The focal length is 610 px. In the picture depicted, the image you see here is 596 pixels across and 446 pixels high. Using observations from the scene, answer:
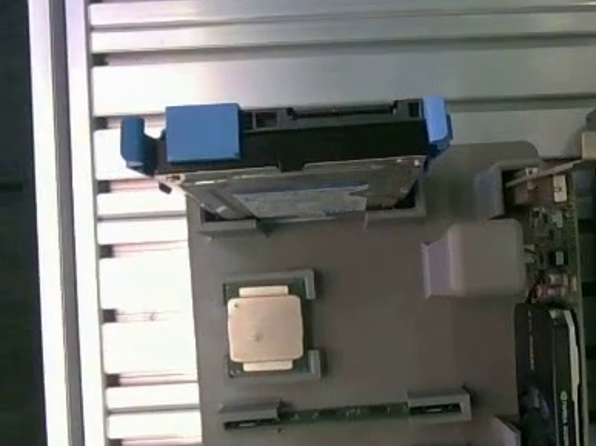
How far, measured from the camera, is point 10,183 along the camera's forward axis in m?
1.31

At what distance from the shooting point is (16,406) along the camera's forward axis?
1.26 meters

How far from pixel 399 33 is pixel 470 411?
0.790 feet

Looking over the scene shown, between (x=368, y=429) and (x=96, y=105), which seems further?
(x=96, y=105)

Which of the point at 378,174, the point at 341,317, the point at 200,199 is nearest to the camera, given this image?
the point at 378,174

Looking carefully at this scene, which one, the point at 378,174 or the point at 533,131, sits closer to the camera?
the point at 378,174

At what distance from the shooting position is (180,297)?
382 mm

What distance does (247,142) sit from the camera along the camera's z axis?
0.23 meters

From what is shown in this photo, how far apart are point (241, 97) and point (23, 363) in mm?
1078

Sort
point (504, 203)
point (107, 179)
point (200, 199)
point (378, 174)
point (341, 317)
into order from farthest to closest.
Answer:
point (107, 179) > point (341, 317) > point (504, 203) > point (200, 199) > point (378, 174)

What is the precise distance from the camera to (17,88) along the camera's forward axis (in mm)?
1337

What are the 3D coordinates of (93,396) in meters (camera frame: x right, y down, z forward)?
(-0.126, 0.107, 0.381)

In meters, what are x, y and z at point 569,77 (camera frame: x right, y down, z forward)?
(0.172, -0.093, 0.377)

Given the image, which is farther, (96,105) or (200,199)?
(96,105)

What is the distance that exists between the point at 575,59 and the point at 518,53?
0.04m

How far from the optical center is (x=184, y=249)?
386 mm

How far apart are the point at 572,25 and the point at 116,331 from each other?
0.35m

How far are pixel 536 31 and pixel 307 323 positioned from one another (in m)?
0.24

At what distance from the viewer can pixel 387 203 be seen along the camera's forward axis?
0.32m

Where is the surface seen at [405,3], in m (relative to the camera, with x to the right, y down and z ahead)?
(0.069, -0.139, 0.392)

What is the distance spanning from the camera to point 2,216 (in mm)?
1307

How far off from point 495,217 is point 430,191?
4.3 centimetres

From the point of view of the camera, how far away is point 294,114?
22.9 cm
